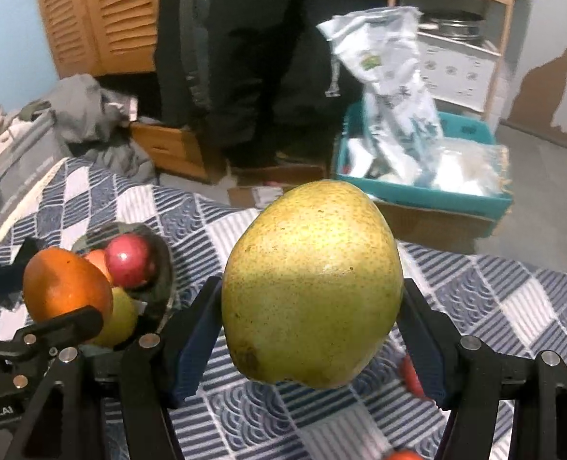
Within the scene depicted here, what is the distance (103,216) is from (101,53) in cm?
68.1

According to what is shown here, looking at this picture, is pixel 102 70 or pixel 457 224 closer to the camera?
pixel 457 224

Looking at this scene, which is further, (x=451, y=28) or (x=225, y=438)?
(x=451, y=28)

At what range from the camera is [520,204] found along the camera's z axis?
88.8 centimetres

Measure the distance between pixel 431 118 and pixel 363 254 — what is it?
61.5cm

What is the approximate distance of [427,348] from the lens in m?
0.07

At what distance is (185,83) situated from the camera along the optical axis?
61.5cm

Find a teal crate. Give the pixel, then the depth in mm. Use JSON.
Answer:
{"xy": [457, 199], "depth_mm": 464}

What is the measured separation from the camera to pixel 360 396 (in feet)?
0.92

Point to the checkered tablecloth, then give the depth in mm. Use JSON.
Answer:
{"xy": [284, 436], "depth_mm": 255}

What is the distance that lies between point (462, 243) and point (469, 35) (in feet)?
1.80

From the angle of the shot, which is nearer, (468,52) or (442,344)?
(442,344)

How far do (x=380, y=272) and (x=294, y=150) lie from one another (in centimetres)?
80.1

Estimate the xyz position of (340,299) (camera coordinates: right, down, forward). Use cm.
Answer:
(1.5, 1.9, 7.9)

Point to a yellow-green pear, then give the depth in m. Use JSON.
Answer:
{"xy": [313, 286], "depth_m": 0.081}

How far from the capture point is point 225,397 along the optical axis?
27.5 cm

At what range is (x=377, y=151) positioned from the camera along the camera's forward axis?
55.4 cm

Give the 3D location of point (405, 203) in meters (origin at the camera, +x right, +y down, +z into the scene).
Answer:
(0.218, -0.046, 0.502)

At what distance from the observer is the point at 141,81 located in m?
0.91

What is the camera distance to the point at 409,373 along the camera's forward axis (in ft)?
0.88
